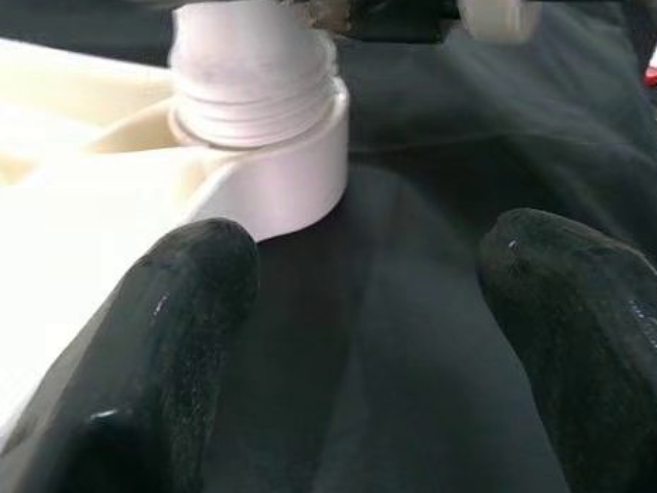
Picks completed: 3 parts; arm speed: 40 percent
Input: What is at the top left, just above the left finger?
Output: It is a white, ridged cylindrical plastic part sitting in a white ring.
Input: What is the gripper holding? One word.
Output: Nothing
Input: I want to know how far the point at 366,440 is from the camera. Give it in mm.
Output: 144 mm
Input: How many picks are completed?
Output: 3 parts
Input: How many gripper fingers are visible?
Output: Two fingers
